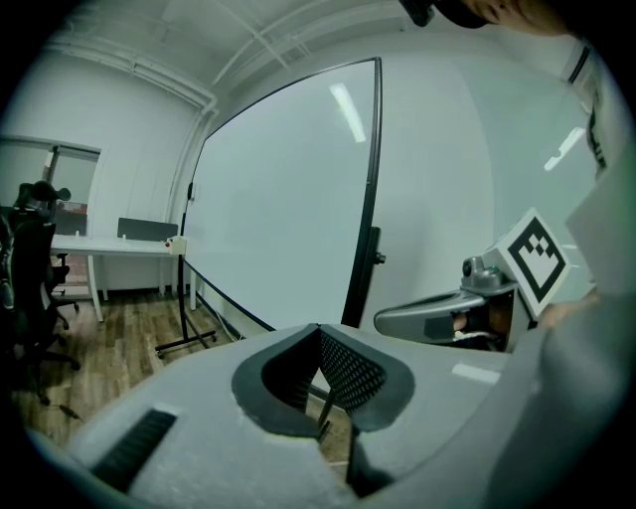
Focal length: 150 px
Judging from the image, how far is the board @ (279, 220) from the surface at (200, 327)? Answer: approximately 65.9 inches
Does the surface at (420, 157) appear closer to the camera than the surface at (302, 153) in this picture? Answer: nope
I'm wondering how far the surface at (388, 290) is from the surface at (420, 157). Answer: approximately 28.3 inches
